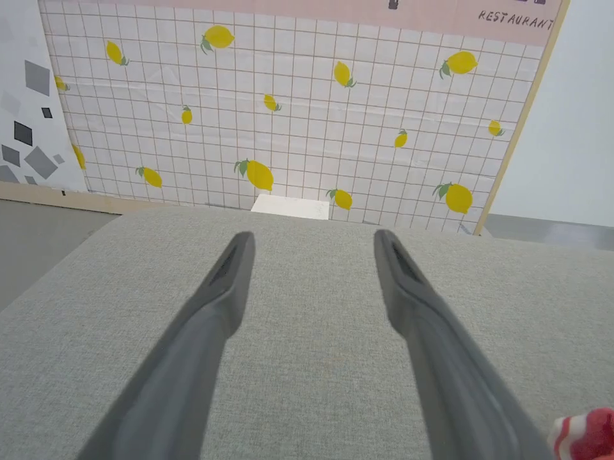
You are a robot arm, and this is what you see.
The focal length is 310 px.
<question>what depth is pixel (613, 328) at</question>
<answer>0.288 meters</answer>
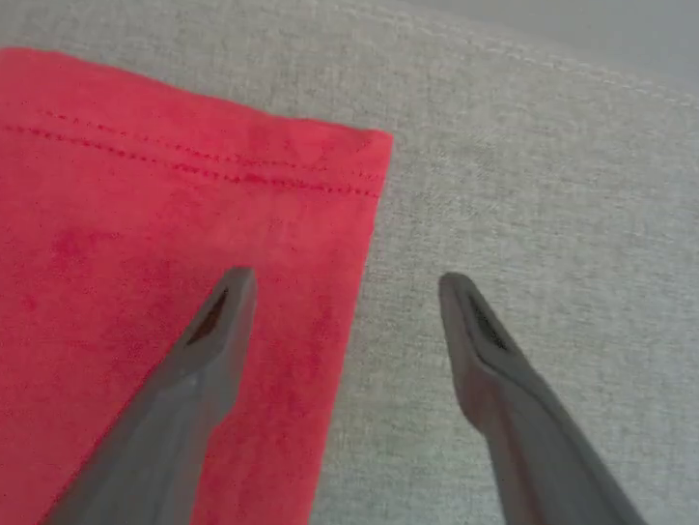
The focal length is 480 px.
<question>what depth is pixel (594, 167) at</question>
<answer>0.178 meters</answer>
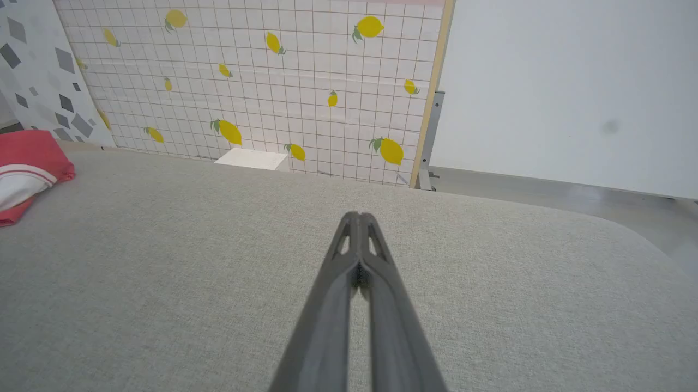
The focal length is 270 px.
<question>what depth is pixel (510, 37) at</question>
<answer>0.839 meters</answer>
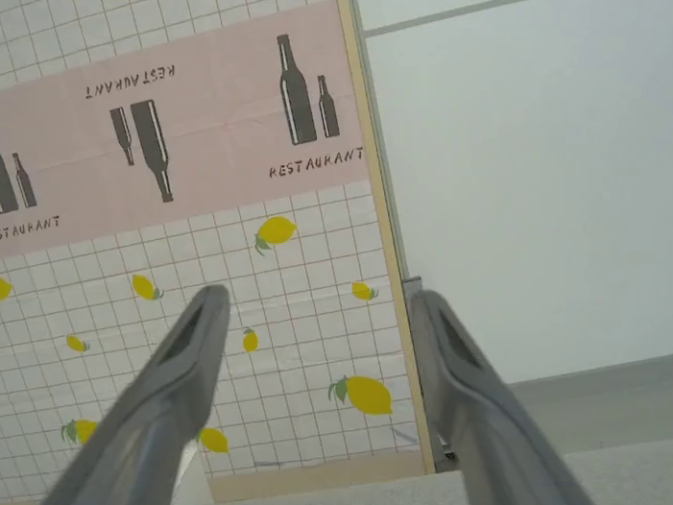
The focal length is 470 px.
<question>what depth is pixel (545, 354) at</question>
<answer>1.109 meters</answer>
